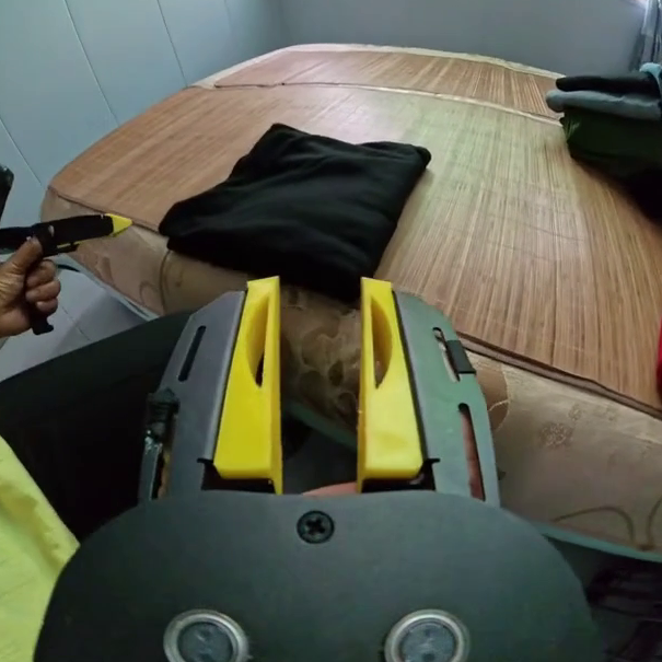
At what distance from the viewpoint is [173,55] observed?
3.892 feet

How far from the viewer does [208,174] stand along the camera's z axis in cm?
52.7

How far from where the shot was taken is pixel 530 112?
1.982 feet

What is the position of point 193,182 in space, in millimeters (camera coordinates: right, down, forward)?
(-273, -289, 517)

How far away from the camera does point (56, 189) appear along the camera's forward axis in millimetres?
621

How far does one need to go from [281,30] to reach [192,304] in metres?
2.729

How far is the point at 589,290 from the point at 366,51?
1.448 m

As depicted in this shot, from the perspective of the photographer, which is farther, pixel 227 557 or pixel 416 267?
pixel 416 267

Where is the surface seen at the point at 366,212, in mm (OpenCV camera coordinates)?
(42, -137, 336)

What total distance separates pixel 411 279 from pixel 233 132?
2.024 ft

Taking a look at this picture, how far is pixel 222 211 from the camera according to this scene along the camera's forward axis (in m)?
0.381

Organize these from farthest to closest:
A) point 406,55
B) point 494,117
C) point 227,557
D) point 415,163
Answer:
point 406,55, point 494,117, point 415,163, point 227,557

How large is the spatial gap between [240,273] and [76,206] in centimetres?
61.0

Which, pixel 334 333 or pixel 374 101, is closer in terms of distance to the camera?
pixel 334 333

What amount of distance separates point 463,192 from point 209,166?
1.636ft

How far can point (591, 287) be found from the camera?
1.015 feet

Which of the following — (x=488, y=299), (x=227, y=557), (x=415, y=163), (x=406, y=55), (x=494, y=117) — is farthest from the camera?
(x=406, y=55)

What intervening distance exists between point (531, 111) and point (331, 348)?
891 mm

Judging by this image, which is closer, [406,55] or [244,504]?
[244,504]

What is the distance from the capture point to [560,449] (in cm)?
24.3

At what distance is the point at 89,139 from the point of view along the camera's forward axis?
1.076 meters

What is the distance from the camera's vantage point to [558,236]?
36.5cm

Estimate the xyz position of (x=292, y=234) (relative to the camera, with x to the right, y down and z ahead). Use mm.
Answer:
(-41, -104, 319)
